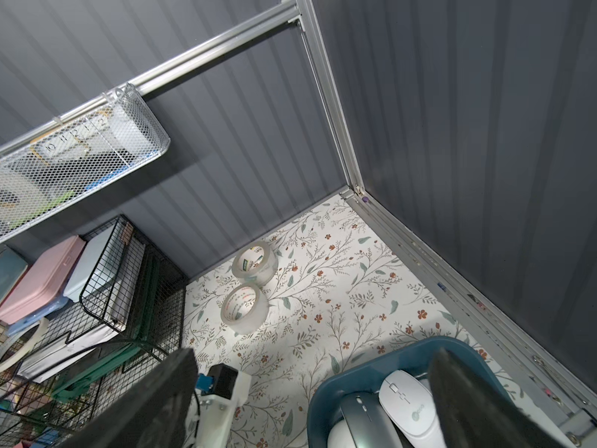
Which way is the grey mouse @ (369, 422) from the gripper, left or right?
right
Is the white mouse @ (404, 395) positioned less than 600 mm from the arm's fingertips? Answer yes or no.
yes
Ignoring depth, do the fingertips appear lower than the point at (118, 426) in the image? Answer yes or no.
no
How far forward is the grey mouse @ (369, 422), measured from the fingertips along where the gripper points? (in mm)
137 mm
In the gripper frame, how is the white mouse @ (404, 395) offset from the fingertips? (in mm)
right by 130 mm, down by 298 mm, forward by 164 mm
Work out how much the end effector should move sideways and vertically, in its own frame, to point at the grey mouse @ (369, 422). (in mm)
right by 74 mm, down by 311 mm
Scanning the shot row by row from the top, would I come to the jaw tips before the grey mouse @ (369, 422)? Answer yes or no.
yes
